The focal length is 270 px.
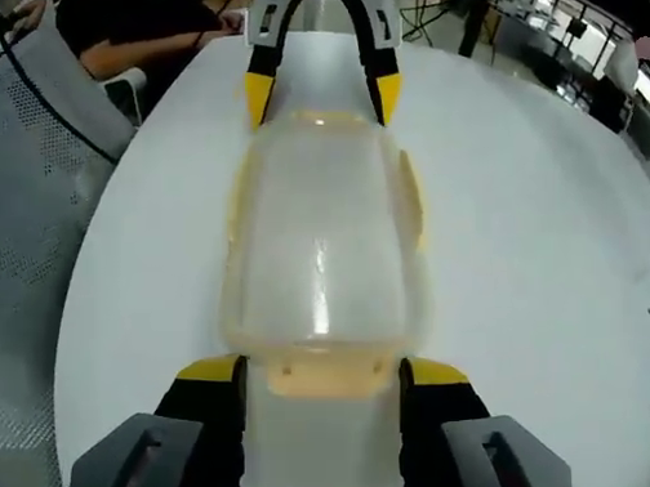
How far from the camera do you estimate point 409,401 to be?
8.0 cm

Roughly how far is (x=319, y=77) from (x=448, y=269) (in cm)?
23.5

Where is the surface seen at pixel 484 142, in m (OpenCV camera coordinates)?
(0.159, -0.100, 0.226)

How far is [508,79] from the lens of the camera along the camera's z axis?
14.10 inches

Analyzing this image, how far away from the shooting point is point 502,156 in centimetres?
22.0

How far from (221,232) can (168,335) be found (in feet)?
0.226

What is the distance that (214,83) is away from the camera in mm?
250

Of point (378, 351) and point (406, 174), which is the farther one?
point (406, 174)

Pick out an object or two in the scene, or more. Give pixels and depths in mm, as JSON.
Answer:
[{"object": "yellow end latch", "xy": [320, 378], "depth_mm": 119}]

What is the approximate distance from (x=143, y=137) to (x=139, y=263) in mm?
139

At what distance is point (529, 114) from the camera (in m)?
0.290

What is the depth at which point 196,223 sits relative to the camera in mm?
159

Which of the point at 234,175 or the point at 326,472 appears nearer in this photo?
the point at 326,472

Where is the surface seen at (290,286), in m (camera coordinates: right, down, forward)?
(-0.018, 0.023, 0.141)

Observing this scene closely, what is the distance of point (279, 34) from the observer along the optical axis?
145 millimetres

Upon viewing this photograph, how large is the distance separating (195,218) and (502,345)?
0.680ft

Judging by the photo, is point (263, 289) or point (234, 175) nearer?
point (263, 289)

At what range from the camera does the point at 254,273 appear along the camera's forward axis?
14.3 centimetres
